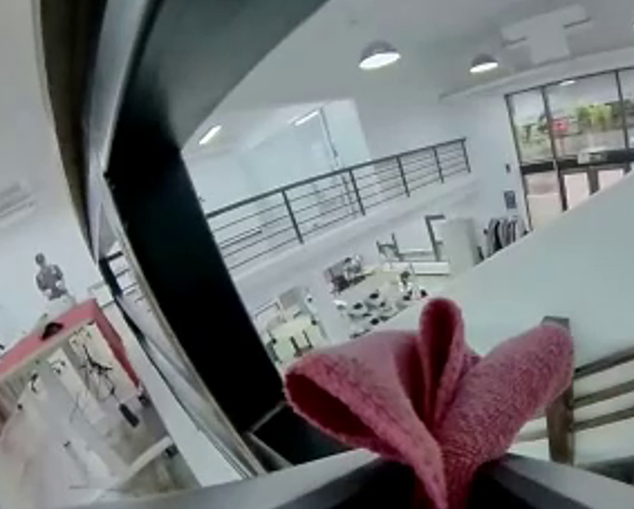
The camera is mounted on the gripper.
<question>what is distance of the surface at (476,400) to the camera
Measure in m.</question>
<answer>0.08 m.</answer>
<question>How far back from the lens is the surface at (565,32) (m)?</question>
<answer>3.80 m.</answer>
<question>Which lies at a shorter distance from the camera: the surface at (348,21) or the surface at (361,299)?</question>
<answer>The surface at (348,21).</answer>
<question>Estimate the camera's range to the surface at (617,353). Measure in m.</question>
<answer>1.10 m.</answer>
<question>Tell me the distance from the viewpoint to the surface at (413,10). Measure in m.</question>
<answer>4.30 m.</answer>
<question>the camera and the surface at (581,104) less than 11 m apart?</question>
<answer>Yes.</answer>
